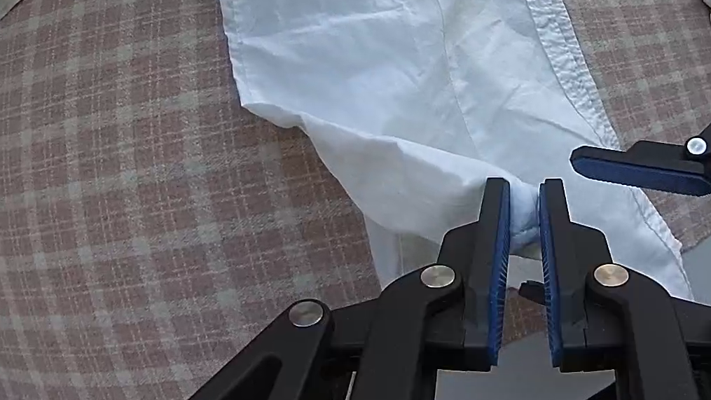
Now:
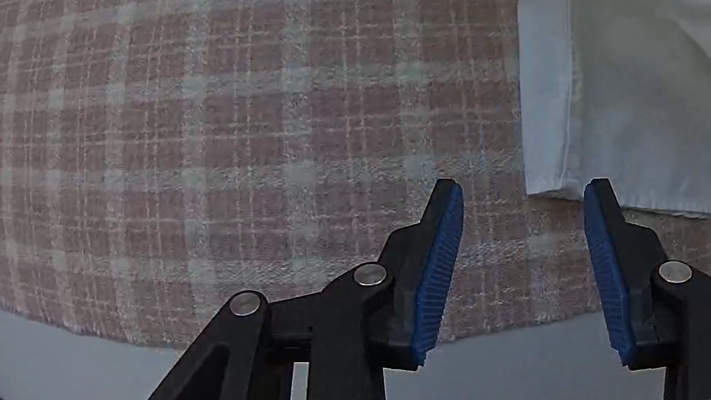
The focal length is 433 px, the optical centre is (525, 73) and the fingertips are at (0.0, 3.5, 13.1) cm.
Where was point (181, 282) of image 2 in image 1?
[169, 381]
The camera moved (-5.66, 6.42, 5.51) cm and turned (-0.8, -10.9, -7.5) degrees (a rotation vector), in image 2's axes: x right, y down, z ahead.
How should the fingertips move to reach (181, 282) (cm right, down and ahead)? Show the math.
Same point in image 1: (169, 381)
Lens distortion: too large to triangulate
Depth ≈ 12.1 cm
Right of the camera ≈ -14.4 cm
Down from the camera ≈ 8.7 cm
From the fingertips = (right, down, depth) - fingertips = (-14.4, 8.7, 12.1) - (0.0, 3.5, 13.1) = (-14.4, 5.2, -1.0) cm
Between the fingers? no
